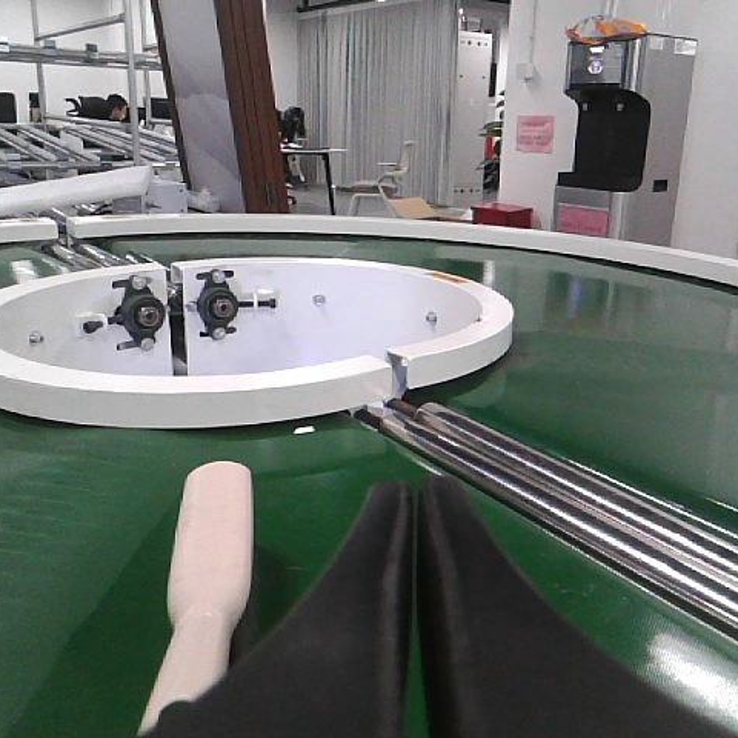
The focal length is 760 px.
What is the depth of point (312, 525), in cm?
50.0
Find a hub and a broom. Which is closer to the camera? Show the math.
Hub: at (226, 362), depth ≈ 116.6 cm
Broom: at (206, 571), depth ≈ 34.9 cm
Depths: 34.9 < 116.6
Closer to the camera: broom
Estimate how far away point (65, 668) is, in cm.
36.7
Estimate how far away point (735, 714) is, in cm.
35.0
